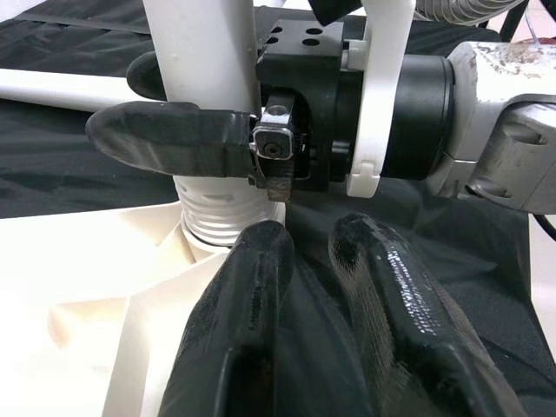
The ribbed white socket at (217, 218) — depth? 17.2 cm
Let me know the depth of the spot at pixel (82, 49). 42.2 cm
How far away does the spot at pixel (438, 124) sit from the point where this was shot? 11.6 cm
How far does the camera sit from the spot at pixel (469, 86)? 10.7 cm
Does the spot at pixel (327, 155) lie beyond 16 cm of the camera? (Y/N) N
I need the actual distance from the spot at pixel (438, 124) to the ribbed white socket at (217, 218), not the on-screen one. 10.4 cm
